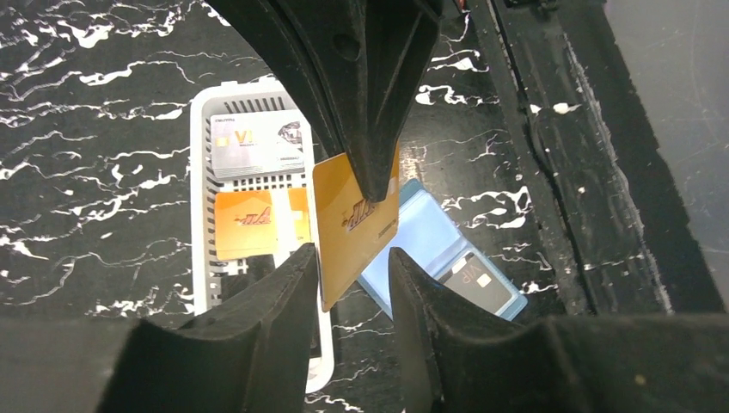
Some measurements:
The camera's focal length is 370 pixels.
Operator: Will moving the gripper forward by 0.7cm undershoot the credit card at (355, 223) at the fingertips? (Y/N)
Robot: Y
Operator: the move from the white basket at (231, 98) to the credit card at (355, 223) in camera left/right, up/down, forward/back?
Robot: right by 11.8cm / down by 11.1cm / back by 18.9cm
